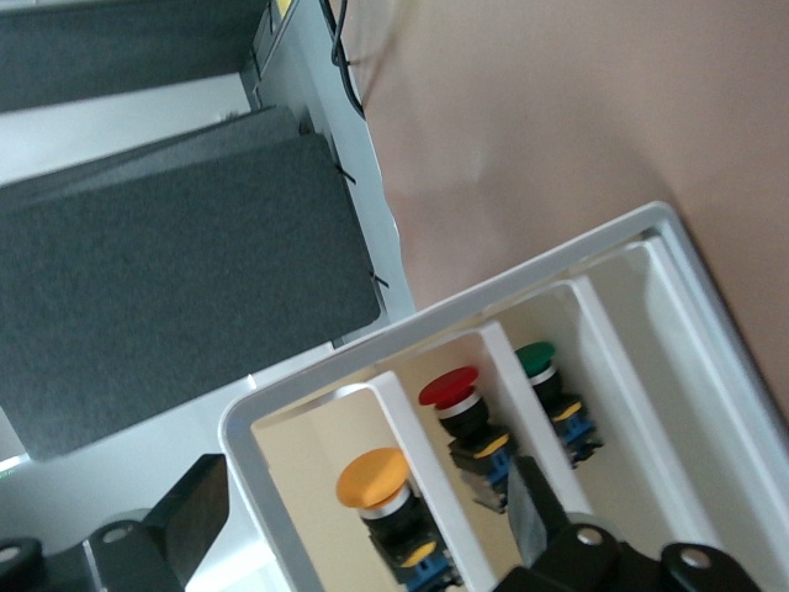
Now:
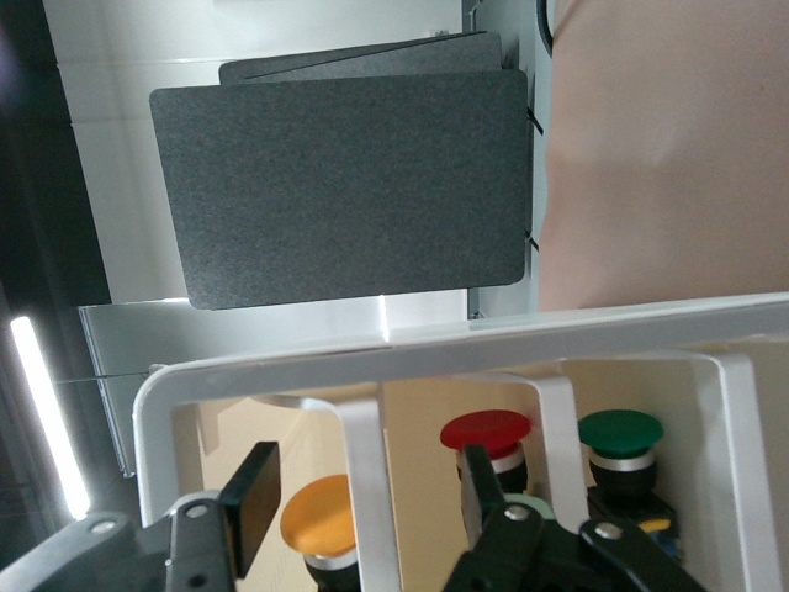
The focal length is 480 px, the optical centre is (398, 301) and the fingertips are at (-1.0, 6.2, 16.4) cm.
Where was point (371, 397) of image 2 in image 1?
[387, 369]
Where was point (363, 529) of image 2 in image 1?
[417, 460]
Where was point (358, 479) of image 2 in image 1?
[401, 426]
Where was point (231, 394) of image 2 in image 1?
[287, 405]
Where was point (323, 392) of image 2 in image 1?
[350, 381]
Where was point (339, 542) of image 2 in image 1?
[393, 486]
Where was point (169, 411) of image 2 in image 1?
[250, 431]
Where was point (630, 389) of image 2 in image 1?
[525, 328]
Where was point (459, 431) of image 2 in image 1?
[432, 393]
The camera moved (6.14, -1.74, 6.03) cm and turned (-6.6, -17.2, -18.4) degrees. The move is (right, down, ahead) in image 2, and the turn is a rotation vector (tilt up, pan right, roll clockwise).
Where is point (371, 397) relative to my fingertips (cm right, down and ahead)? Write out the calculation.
In image 1: (387, 369)
Lens distortion: small
With the camera's turn undone = (387, 369) rotated by (6.6, 17.2, 18.4) degrees = (519, 332)
Disparity in x = 519 − 371 = 148 px
Pixels from centre = 519 − 398 = 121 px
Depth = (focal length × move right − pixels from centre × move ahead) / disparity = (480 × 6.14 − 121 × 6.03) / 148 = (2947.2 − 729.63) / 148 = 2217.57 / 148 = 15.0 cm
Right of the camera = (x − centre x) × depth / focal length = (371 − 398) × 15.0 / 480 = -0.8 cm
Down from the camera = (y − centre y) × depth / focal length = (397 − 301) × 15.0 / 480 = 3.0 cm
Offset = (right, down, depth) − fingertips = (-0.8, 3.0, 15.0) − (-1.0, 6.2, 16.4) = (0.2, -3.2, -1.4) cm
If I closed now, would that point be between the fingertips? no
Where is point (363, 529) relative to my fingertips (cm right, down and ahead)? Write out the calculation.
In image 1: (417, 460)
Lens distortion: small
With the camera's turn undone = (417, 460) rotated by (6.6, 17.2, 18.4) degrees = (518, 428)
Disparity in x = 518 − 363 = 155 px
Pixels from centre = 518 − 398 = 120 px
Depth = (focal length × move right − pixels from centre × move ahead) / disparity = (480 × 6.14 − 120 × 6.03) / 155 = (2947.2 − 723.6) / 155 = 2223.6 / 155 = 14.3 cm
Right of the camera = (x − centre x) × depth / focal length = (363 − 398) × 14.3 / 480 = -1.0 cm
Down from the camera = (y − centre y) × depth / focal length = (529 − 301) × 14.3 / 480 = 6.8 cm
Offset = (right, down, depth) − fingertips = (-1.0, 6.8, 14.3) − (-1.0, 6.2, 16.4) = (0.0, 0.6, -2.1) cm
If I closed now, would that point be between the fingertips? yes
